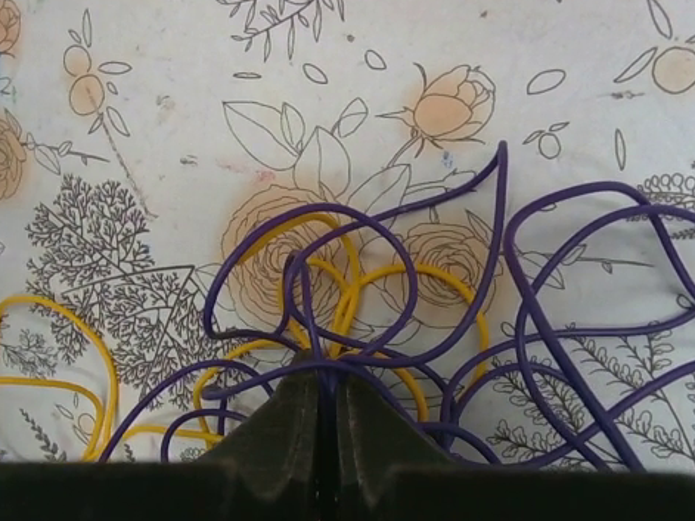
Between the surface at <633, 157> and the surface at <316, 160>, the one closer to the camera is the surface at <633, 157>.
In the comparison between the surface at <462, 325> and the surface at <427, 446>, the closer to the camera is the surface at <427, 446>.
The depth of the surface at <9, 36> is 175mm.
Out of the surface at <244, 107> and the surface at <46, 365>, closest to the camera is the surface at <244, 107>.
distance from the surface at <316, 160> to the surface at <46, 365> is roughly 114mm
The 3D distance between the surface at <462, 325> and the surface at <427, 446> comes to 57mm.
From the surface at <9, 36> to the surface at <244, 107> it is 83mm.
